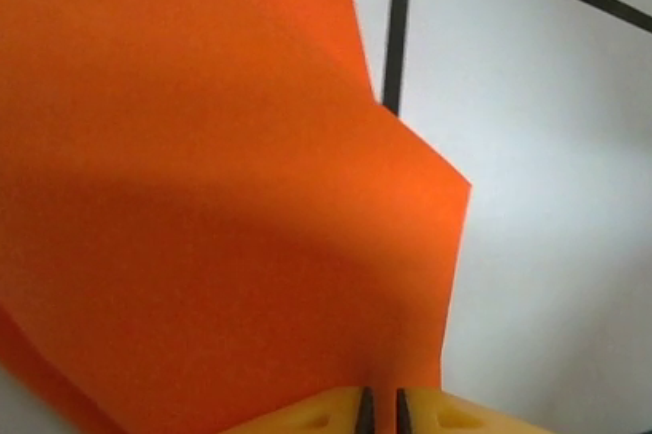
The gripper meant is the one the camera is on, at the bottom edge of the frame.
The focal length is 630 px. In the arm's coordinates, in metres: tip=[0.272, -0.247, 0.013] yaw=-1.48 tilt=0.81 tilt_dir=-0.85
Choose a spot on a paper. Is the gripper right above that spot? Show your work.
Paper: at (155, 118)
Going straight down, the gripper lands at: (375, 411)
Offset right in the picture ≈ -0.034 m
Offset up in the picture ≈ 0.042 m
Picture right, in the arm's axes = (cos(yaw), sin(yaw)) = (cos(-1.48), sin(-1.48)) = (0.091, -0.996)
Picture up, in the arm's axes = (-sin(yaw), cos(yaw)) = (0.996, 0.091)
Move = offset right · picture right + offset up · picture up = -0.034 · (0.091, -0.996) + 0.042 · (0.996, 0.091) = (0.039, 0.038) m
Target = tip + move = (0.272, -0.247) + (0.039, 0.038) = (0.311, -0.209) m
Length of the move = √(0.039² + 0.038²) = 0.054 m
Lined up (within 0.02 m)? 0.054 ≥ 0.02, so no
